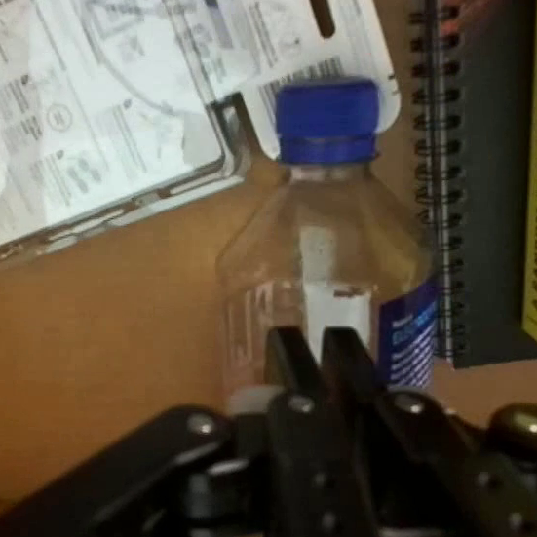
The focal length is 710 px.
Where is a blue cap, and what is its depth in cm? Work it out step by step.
Position in the image: (325, 108)
Edges: (276, 120), (377, 120)
Size in pixels = 377 - 276 = 101 px
True size ≈ 2.9 cm
Distance = focal length * true size / size in pixels = 710 * 2.9 / 101 = 20.4 cm
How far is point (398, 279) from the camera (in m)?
0.206
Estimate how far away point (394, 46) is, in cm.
23.4
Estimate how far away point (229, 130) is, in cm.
23.6
